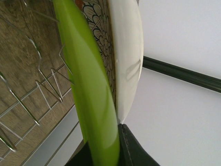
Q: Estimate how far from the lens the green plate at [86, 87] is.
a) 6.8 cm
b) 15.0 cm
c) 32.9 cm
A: a
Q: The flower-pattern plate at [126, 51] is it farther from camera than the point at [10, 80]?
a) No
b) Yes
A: a
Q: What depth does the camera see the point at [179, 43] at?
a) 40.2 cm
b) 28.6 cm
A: a
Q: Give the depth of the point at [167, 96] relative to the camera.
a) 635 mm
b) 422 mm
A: b
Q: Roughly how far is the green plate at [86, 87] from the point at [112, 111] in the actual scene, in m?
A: 0.019 m
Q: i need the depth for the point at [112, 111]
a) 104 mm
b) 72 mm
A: b
